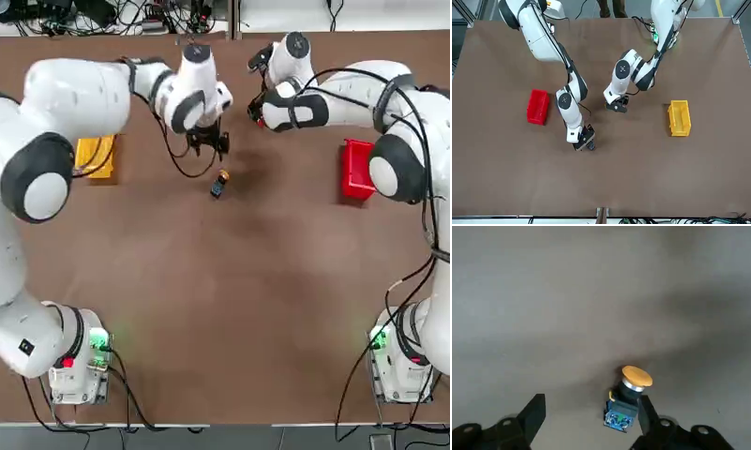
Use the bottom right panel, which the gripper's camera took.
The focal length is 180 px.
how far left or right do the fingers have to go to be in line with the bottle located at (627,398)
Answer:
3.7 cm to the right.
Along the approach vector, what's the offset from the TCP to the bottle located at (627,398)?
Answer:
~5.4 cm.
